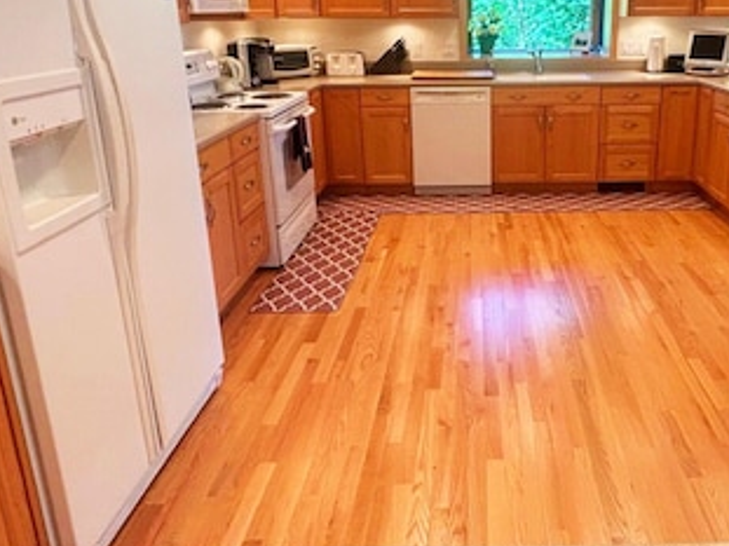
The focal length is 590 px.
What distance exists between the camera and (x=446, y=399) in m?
2.37

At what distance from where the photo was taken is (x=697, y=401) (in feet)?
7.06

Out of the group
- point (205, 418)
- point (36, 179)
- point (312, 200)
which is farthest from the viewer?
point (312, 200)

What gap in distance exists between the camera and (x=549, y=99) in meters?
4.20

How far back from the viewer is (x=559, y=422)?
2163 mm

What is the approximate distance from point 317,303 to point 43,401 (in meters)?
1.64

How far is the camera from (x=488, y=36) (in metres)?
4.61

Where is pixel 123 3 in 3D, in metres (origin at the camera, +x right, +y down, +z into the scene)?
(-0.67, -0.78, 1.76)

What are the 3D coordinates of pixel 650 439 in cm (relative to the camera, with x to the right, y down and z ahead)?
(100, 57, 202)

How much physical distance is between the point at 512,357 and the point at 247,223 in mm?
1527

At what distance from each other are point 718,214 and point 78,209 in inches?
153

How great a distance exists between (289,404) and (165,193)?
0.92 metres

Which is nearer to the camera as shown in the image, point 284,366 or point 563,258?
point 284,366

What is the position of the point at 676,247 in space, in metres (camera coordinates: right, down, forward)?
(1.94, -0.15, 3.40)

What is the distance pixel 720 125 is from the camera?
3635 mm

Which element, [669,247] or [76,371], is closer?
[76,371]

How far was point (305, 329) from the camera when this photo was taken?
299 cm

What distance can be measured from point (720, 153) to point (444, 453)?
3.02 m

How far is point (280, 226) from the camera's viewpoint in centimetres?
358

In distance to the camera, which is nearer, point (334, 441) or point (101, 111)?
point (101, 111)

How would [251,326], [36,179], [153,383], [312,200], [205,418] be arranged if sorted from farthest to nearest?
[312,200] > [251,326] > [205,418] > [153,383] > [36,179]

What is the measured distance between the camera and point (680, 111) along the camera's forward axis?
13.2 feet

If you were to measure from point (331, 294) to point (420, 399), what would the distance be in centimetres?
104
